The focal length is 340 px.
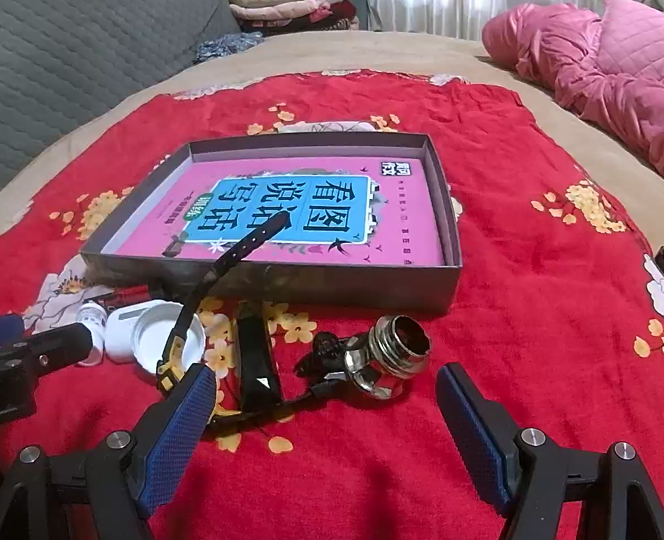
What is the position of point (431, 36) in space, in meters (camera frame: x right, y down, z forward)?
(0.473, -1.108, 1.311)

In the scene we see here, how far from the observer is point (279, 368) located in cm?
20.3

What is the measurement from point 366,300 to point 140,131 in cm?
56.5

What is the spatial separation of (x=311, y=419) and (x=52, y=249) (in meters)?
0.343

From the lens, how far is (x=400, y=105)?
1.671ft

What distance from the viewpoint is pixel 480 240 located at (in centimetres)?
27.0

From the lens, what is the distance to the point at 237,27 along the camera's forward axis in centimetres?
152.9

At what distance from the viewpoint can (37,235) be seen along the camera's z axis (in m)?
0.318

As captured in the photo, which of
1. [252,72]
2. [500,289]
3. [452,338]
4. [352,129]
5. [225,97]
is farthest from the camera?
[252,72]

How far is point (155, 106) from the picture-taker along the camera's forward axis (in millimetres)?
634

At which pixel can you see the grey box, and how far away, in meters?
(335,284), 0.216 meters

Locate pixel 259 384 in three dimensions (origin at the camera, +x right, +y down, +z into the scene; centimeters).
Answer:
(-3.7, 5.9, 16.9)

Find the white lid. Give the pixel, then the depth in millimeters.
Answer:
(152, 342), 196 millimeters

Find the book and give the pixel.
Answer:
(290, 206)

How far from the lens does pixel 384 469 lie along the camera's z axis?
14.8cm

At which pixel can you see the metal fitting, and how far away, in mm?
[394, 351], 165 mm

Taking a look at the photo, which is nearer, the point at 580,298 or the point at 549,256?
the point at 580,298

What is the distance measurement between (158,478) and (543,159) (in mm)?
498

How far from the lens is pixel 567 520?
0.111 meters

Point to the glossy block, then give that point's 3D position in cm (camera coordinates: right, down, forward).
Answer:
(257,362), at (-4.0, 5.0, 17.9)

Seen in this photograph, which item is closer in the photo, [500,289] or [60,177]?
[500,289]

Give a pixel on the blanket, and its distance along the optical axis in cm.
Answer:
(530,284), 23.2 cm

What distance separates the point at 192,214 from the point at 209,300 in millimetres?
117
